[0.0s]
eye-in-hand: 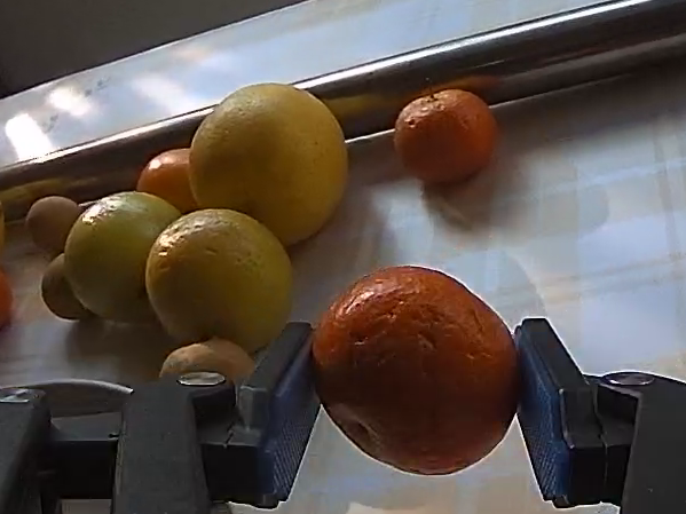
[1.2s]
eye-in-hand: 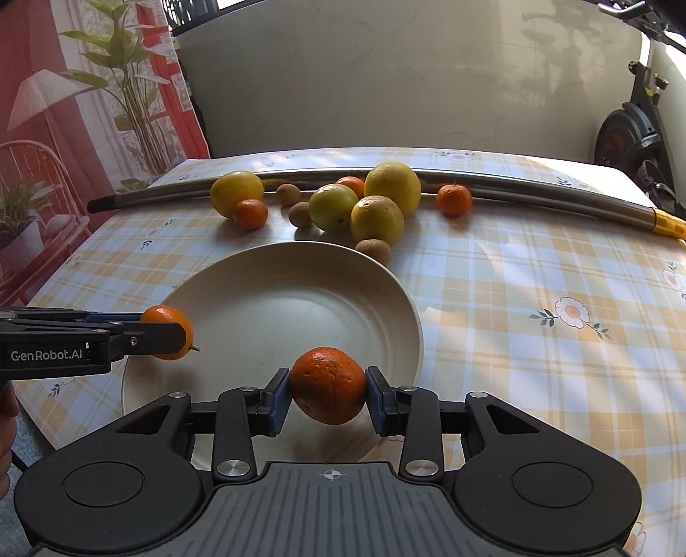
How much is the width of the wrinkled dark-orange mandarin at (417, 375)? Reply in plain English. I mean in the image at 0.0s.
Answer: Probably around 1.3 inches.
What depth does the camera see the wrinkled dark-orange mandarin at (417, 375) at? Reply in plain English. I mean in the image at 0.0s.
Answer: 4.7 inches, roughly.
